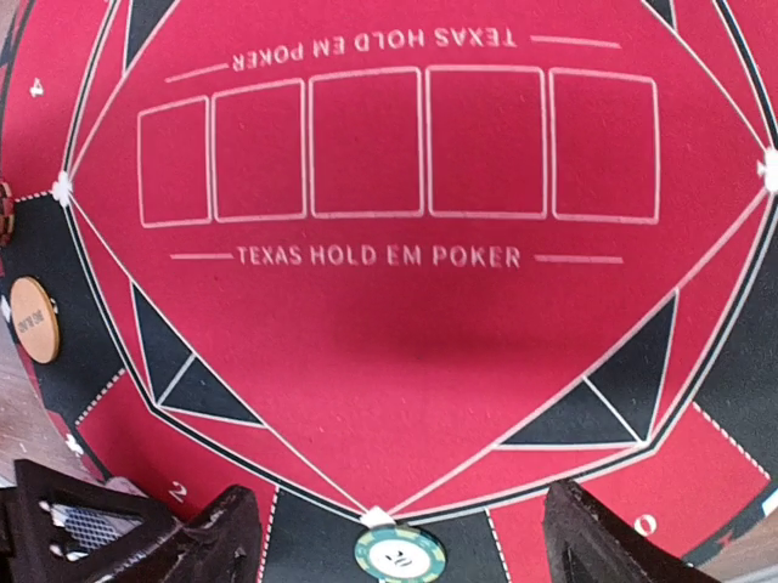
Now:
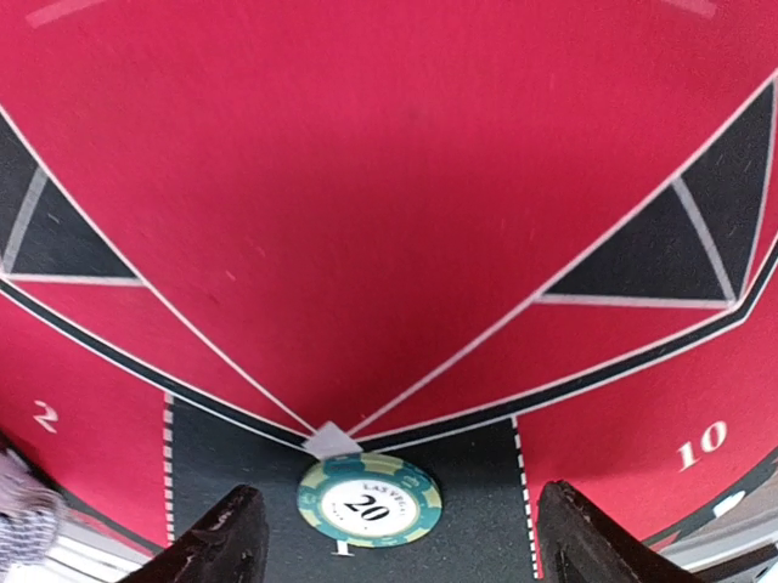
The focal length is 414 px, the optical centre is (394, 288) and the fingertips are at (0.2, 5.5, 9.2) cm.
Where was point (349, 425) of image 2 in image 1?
[388, 508]
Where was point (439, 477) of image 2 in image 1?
[443, 543]
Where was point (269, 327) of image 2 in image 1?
[342, 454]
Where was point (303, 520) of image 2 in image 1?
[357, 565]
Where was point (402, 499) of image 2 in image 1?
[420, 554]
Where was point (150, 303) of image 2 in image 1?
[270, 437]
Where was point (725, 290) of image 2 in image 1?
[633, 436]
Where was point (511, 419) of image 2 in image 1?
[485, 511]
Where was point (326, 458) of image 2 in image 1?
[373, 527]
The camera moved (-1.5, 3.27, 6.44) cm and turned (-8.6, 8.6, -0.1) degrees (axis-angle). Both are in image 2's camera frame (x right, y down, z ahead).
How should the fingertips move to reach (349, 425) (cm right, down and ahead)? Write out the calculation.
Same point in image 1: (388, 508)
Lens distortion: too large to triangulate
Depth: about 9.4 cm
Right of the camera: about -1.1 cm
Down from the camera: about 3.3 cm
Offset = (right, down, depth) - fingertips = (-1.1, 3.3, 9.4) - (0.2, 5.5, 9.2) = (-1.3, -2.2, 0.2) cm
Between the fingers? no
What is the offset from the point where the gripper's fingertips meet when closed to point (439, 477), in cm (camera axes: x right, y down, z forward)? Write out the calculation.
Same point in image 1: (443, 543)
Lens distortion: too large to triangulate
Depth: about 10.0 cm
Right of the camera: about 1.2 cm
Down from the camera: about 5.0 cm
Offset = (right, down, depth) - fingertips = (1.2, 5.0, 10.0) - (0.2, 5.5, 9.2) = (1.0, -0.5, 0.8) cm
Between the fingers? maybe
